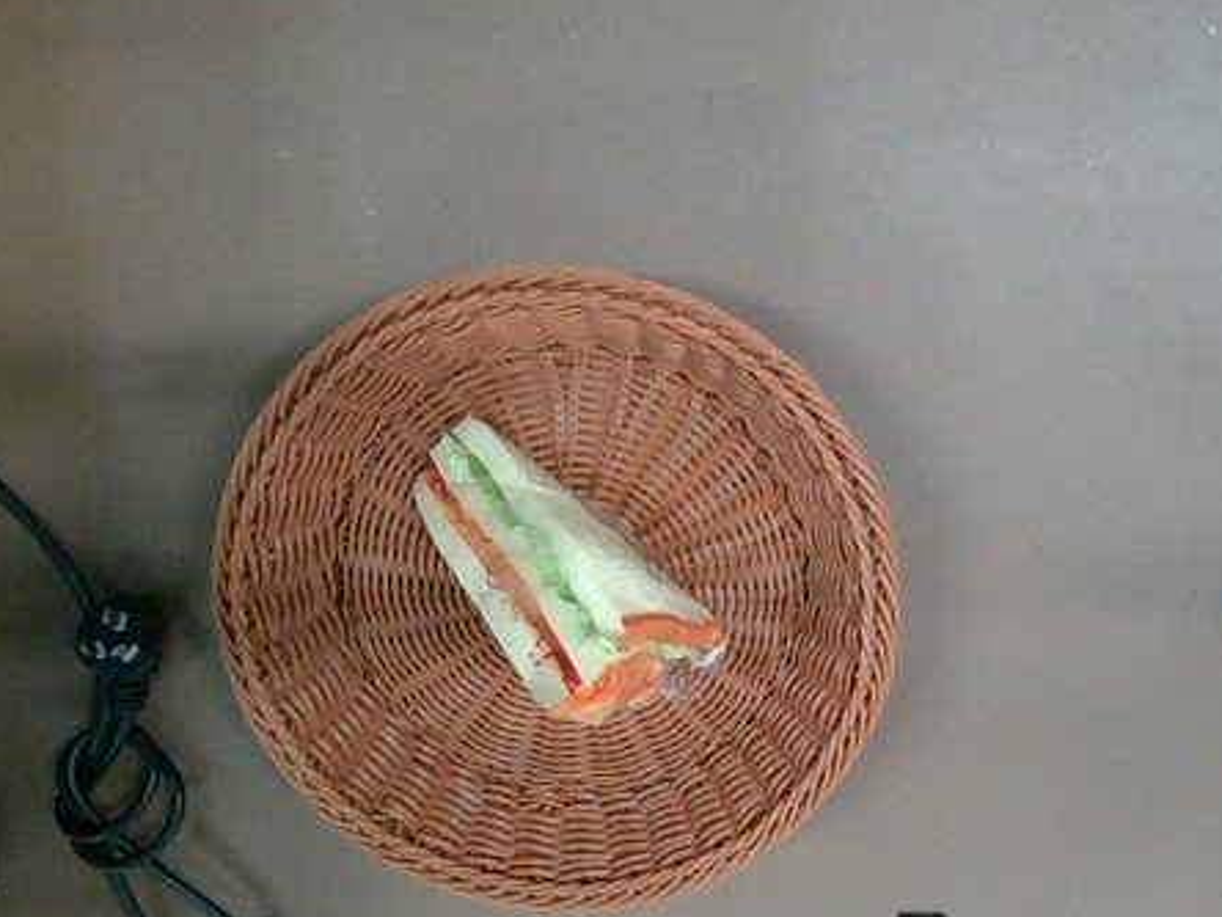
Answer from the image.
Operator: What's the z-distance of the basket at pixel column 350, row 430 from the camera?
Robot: Depth: 46.3 cm.
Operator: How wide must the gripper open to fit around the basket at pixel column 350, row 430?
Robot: Best guess: 28.9 cm.
